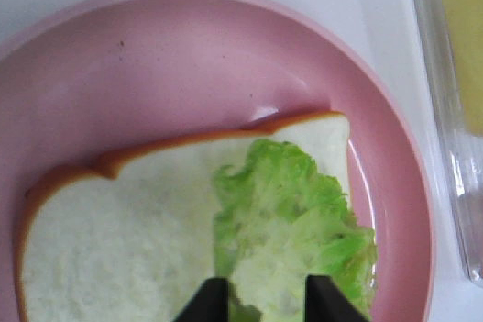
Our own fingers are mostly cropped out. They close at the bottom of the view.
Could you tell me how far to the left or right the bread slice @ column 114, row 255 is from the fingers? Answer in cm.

4.9 to the left

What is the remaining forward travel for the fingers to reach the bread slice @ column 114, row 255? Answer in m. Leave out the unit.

0.033

